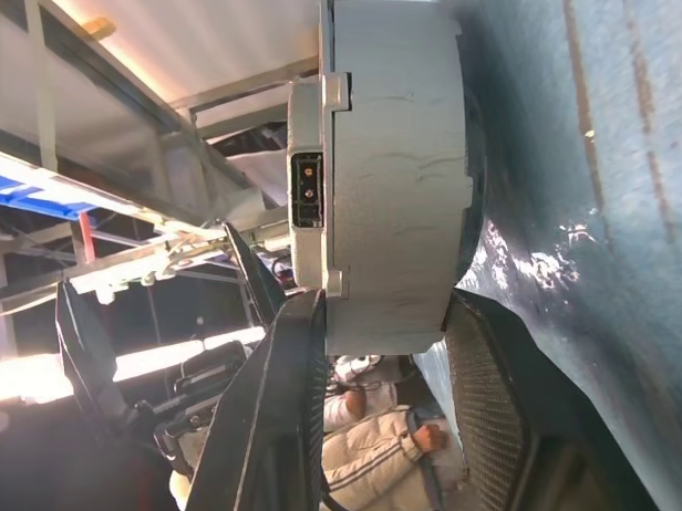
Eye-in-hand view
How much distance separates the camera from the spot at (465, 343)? roughly 8.8 cm
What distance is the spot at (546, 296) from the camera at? roughly 10.4 cm
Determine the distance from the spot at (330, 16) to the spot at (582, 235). roughly 6.7 cm
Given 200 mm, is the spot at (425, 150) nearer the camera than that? yes
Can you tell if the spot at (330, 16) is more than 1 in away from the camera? yes
